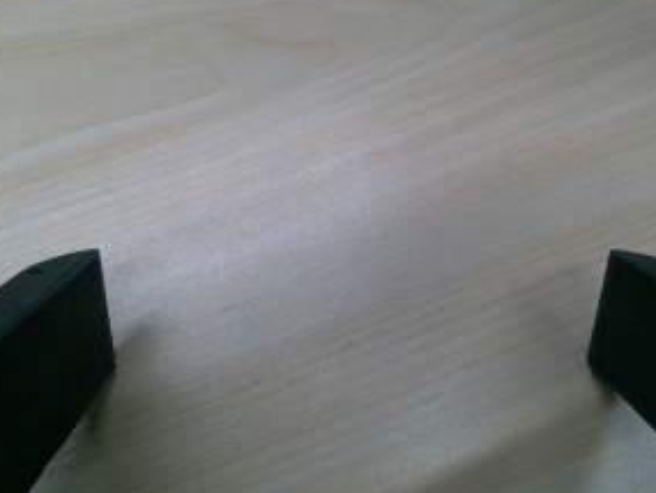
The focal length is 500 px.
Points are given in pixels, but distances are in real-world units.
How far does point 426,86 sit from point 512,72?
2.8 centimetres

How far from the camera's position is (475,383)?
0.114 metres

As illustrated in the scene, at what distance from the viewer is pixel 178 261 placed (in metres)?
0.121

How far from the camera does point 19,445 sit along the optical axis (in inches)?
2.56

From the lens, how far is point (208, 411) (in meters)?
0.106

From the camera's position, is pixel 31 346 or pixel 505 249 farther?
pixel 505 249

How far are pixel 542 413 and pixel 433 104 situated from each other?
87 millimetres

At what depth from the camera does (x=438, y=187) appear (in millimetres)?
135

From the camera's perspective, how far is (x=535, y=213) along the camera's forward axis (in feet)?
0.438

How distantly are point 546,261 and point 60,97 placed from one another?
0.460ft

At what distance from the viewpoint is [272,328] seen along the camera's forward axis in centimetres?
11.5

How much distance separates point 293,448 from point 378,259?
1.90 inches

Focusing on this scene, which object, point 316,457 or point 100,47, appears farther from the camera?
point 100,47

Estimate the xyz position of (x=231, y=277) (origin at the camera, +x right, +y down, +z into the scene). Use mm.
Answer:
(-23, 8, 120)

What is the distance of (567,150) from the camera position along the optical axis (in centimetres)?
14.3

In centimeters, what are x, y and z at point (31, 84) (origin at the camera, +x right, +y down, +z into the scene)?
(-8.7, -4.8, 14.2)

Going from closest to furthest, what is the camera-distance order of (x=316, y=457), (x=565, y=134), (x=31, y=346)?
1. (x=31, y=346)
2. (x=316, y=457)
3. (x=565, y=134)

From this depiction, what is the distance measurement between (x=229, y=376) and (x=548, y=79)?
0.417 feet

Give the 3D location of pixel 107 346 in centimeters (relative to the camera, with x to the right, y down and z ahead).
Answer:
(-4.0, 1.8, 8.9)

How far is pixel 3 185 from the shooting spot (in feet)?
0.416

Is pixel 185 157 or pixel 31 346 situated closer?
pixel 31 346

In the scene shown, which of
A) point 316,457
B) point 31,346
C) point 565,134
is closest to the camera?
point 31,346

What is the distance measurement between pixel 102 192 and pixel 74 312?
0.057m
